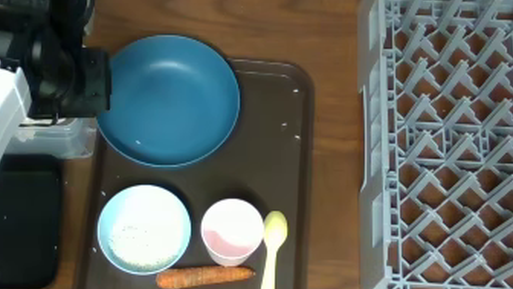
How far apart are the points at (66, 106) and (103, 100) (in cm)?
3.8
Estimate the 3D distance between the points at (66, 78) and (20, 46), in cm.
13.5
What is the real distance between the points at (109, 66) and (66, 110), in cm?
6.2
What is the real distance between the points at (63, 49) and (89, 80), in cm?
5.0
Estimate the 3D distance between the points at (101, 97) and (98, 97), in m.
0.003
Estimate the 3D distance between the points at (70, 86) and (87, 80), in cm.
3.7
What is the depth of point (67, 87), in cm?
66.5
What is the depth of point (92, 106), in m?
0.700
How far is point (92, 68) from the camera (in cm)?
70.2
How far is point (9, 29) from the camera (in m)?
0.526
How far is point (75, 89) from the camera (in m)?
0.682
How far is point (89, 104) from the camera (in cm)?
70.1
